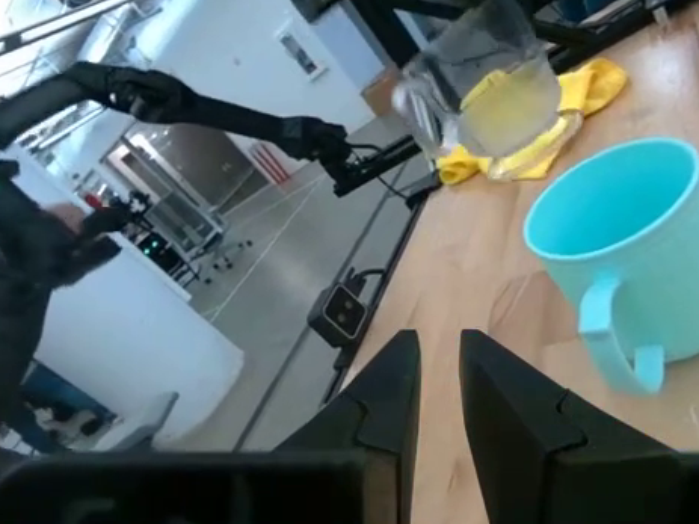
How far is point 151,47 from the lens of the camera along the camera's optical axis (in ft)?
16.071

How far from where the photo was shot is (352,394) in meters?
0.074

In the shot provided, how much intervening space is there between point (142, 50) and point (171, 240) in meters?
1.891

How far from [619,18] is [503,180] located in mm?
287

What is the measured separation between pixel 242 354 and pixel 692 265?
2932 millimetres

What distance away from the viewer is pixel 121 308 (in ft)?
8.500

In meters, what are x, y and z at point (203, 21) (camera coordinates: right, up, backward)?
(-1.408, 2.335, -4.910)

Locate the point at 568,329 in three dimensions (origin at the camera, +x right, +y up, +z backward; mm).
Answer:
(144, -45, -308)

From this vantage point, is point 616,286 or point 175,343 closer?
point 616,286

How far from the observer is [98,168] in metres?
4.422

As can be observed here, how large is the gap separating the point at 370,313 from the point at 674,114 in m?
0.334

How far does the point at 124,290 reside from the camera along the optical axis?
8.569 ft

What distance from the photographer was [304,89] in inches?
205.16

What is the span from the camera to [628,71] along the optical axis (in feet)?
1.692

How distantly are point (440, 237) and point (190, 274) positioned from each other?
4.438 metres

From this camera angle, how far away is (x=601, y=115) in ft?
1.589

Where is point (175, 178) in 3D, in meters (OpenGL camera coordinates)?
(-1.563, 0.755, -4.631)

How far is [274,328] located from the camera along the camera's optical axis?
116.84 inches

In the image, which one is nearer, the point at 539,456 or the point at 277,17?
the point at 539,456

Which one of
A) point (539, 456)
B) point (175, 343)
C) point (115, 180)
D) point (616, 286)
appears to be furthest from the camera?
point (115, 180)

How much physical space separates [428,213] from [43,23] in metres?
4.226

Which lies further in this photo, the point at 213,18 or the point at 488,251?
the point at 213,18

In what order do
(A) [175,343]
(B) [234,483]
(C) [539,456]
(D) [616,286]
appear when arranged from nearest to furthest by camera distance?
(B) [234,483] < (C) [539,456] < (D) [616,286] < (A) [175,343]
